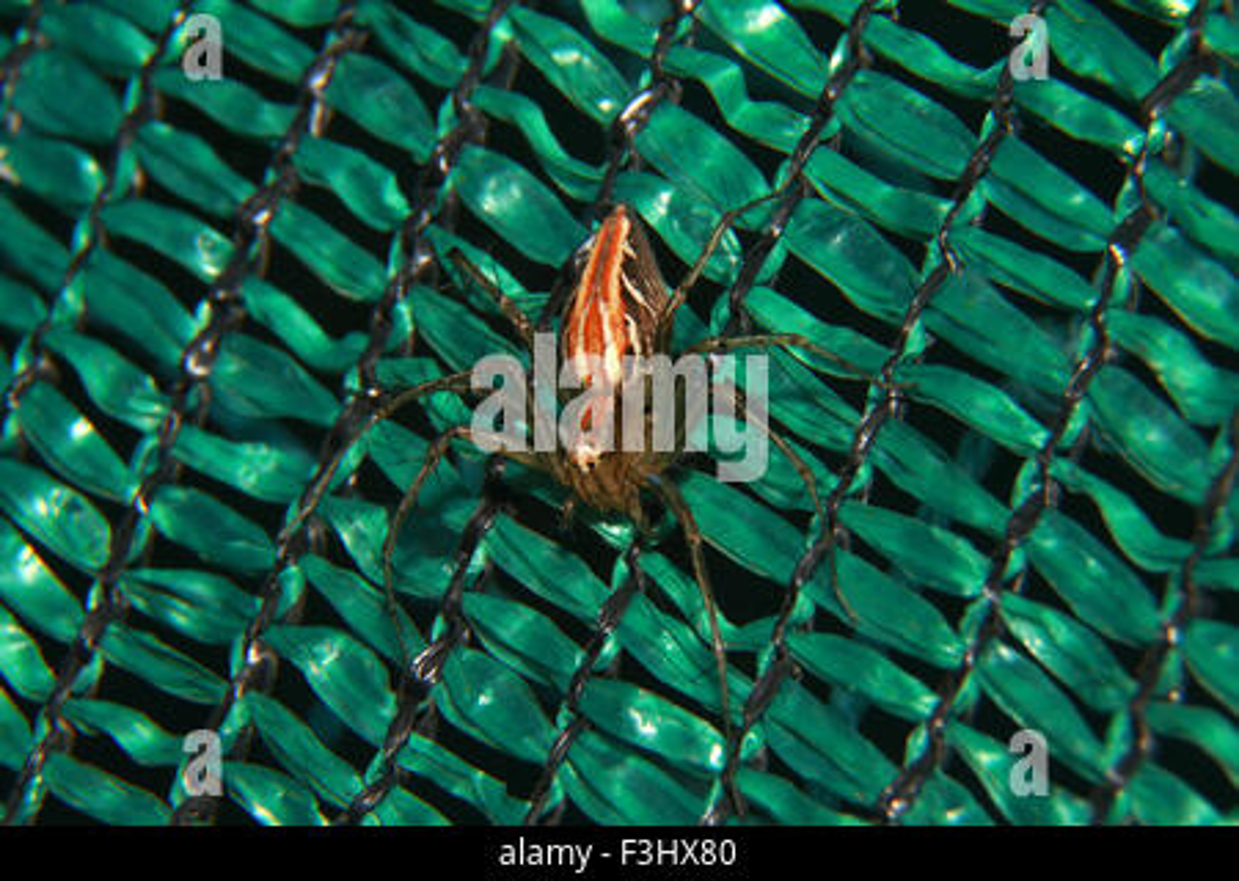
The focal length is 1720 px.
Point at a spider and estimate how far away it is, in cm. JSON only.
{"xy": [596, 345], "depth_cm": 4.9}
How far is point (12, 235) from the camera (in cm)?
5.7
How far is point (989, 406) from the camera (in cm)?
4.6
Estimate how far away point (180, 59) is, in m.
0.056
